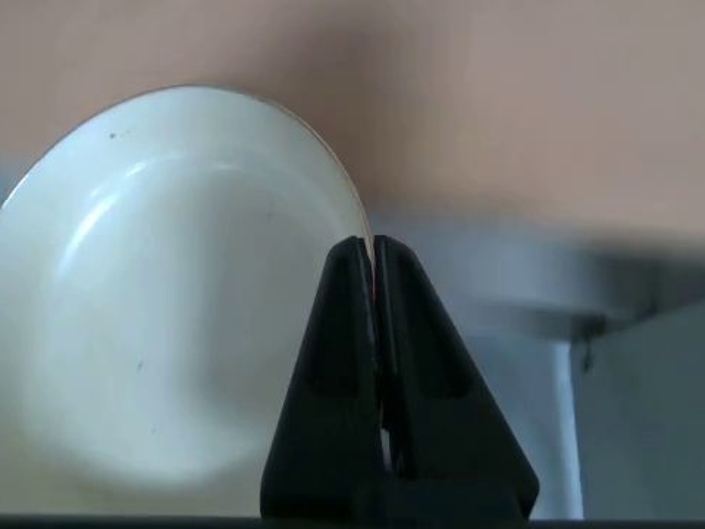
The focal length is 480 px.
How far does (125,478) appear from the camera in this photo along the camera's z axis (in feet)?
0.516

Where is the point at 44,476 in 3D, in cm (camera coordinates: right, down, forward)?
(-10.3, 7.1, 15.5)

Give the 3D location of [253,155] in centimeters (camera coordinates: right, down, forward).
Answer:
(-3.4, -3.8, 16.4)

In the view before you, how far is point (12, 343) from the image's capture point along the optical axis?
0.548 ft

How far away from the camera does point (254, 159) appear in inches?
6.44

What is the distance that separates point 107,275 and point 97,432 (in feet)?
0.185

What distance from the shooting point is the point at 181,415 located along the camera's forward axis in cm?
16.3

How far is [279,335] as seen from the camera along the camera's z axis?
15.9cm

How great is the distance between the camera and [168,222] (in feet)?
0.573

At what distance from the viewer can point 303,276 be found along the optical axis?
0.516 feet

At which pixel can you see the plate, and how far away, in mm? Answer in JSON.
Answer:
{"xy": [160, 294], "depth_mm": 172}

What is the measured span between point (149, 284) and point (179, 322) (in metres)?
0.019

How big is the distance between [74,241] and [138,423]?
7.3 centimetres

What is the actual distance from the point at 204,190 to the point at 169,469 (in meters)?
0.097

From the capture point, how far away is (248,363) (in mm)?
161
